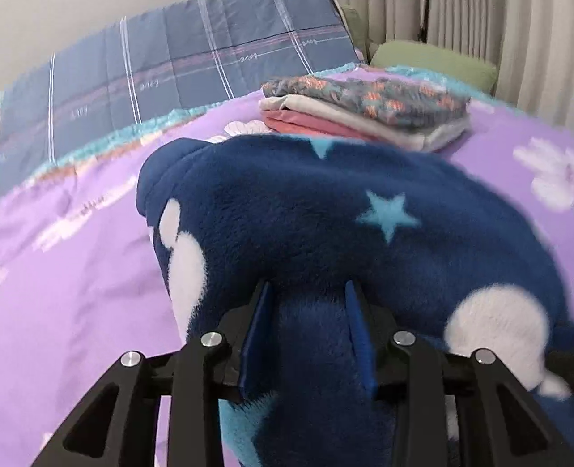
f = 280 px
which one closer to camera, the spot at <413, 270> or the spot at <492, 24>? the spot at <413, 270>
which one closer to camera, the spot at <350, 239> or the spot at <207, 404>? the spot at <207, 404>
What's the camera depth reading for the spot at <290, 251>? 11.3 centimetres
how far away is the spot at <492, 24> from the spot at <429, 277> 115.0 centimetres
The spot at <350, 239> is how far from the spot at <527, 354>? 9.6 centimetres
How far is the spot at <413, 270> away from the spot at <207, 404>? 9.0 centimetres
